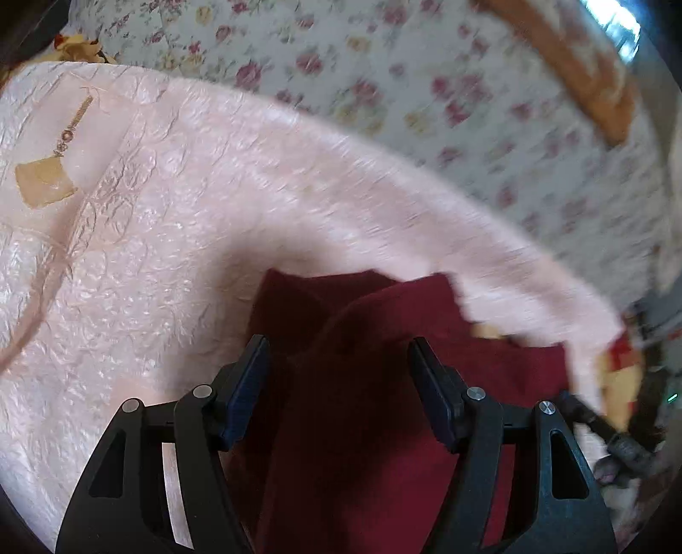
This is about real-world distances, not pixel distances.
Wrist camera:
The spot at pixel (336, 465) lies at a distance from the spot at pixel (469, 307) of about 236mm.
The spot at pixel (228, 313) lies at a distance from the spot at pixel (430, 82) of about 275mm.
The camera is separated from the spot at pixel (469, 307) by 267mm.
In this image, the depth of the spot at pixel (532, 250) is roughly 254mm.
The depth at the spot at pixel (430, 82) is 195mm.
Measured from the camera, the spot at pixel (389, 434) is 97mm away.
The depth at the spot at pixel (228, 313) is 155mm.
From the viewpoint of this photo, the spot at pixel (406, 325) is 126mm away.
